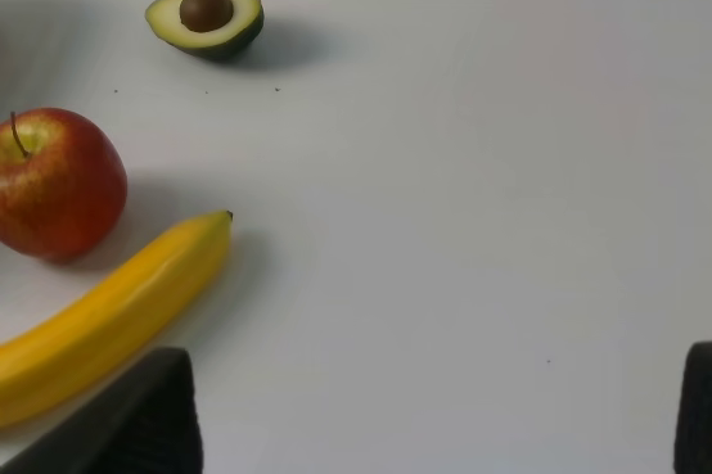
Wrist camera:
Query: What's the approach-axis offset to the yellow banana from the fingertips?
Result: 9.5 in.
Query: Would the gripper still be short of the red apple after advancing 17 in in the direction it points?
Result: Nope.
Query: In this wrist-cam shot, is the red apple on the left or the right side of the fingers?
Result: Left.
